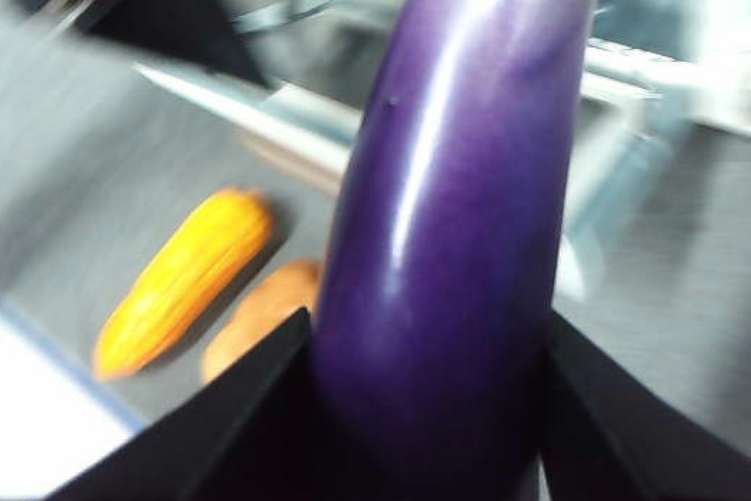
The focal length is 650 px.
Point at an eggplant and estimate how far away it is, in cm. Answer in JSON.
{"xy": [469, 156], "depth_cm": 8.7}
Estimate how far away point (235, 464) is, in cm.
7.7
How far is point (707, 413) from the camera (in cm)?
31.4
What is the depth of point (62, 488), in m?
0.068
